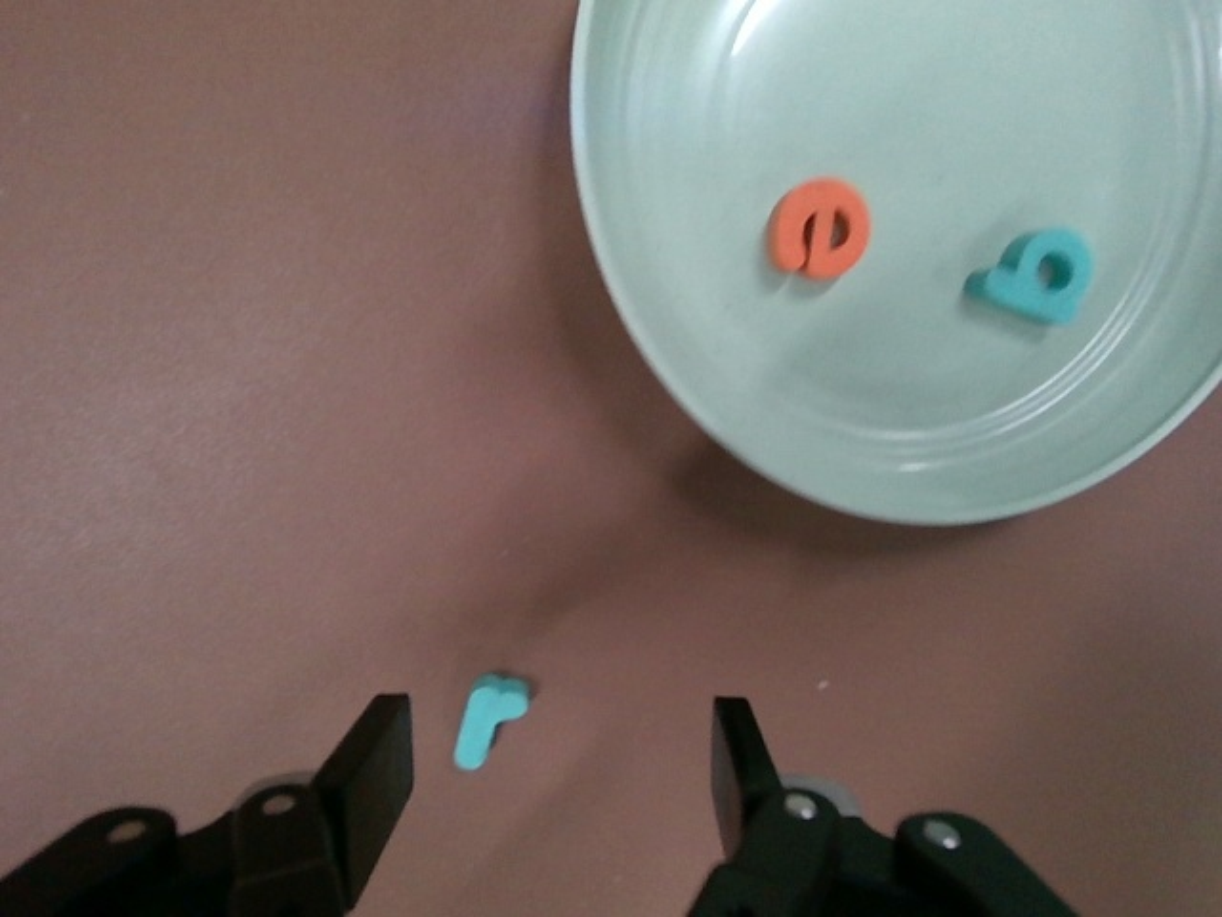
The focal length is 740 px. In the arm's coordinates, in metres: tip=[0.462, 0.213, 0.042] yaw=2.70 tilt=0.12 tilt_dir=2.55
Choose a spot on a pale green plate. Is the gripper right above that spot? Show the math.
Pale green plate: at (898, 400)
Spot straight below the gripper: (555, 648)
Error right in the picture: about 0.097 m
Error up in the picture: about 0.069 m
Picture right, in the arm's axes = (cos(yaw), sin(yaw)) = (cos(2.70), sin(2.70)) = (-0.904, 0.427)
Picture up, in the arm's axes = (-sin(yaw), cos(yaw)) = (-0.427, -0.904)
Move = error right * picture right + error up * picture up = 0.097 * (-0.904, 0.427) + 0.069 * (-0.427, -0.904) = (-0.117, -0.021) m
New position = tip + move = (0.462, 0.213) + (-0.117, -0.021) = (0.345, 0.192) m
Length of the move = sqrt((-0.117)^2 + (-0.021)^2) = 0.119 m
Lined up (within 0.02 m)? 0.119 >= 0.02, so no
